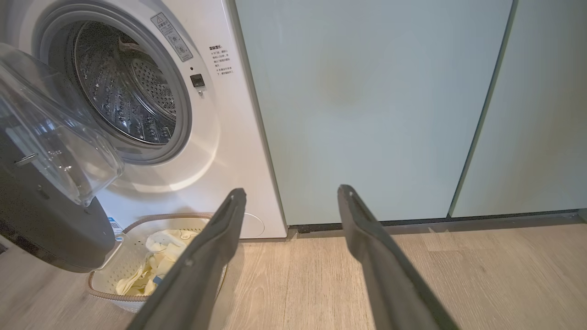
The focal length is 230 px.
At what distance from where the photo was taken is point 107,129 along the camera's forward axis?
0.540 m

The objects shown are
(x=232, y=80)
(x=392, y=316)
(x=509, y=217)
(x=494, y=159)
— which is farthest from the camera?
(x=509, y=217)

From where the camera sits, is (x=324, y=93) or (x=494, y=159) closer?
(x=324, y=93)

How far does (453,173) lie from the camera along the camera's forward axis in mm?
482

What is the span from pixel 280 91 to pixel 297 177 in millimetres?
196

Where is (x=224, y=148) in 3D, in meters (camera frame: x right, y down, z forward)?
(-0.145, -0.035, 0.477)

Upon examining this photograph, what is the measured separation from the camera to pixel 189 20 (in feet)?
1.120

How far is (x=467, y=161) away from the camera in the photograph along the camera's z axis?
46.3 cm

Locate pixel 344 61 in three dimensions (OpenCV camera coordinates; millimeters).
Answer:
(86, -170, 364)

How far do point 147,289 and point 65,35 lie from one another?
1.898 feet

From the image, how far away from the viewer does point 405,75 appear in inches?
14.65

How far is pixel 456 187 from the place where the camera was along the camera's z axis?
504 mm

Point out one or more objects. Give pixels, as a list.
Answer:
- clear glass bowl (55,137)

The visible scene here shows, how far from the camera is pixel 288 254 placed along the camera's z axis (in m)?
0.625

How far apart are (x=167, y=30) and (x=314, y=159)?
0.355 metres

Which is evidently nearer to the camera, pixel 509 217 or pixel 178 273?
pixel 178 273

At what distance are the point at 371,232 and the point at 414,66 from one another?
386 millimetres

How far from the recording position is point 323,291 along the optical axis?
527 millimetres
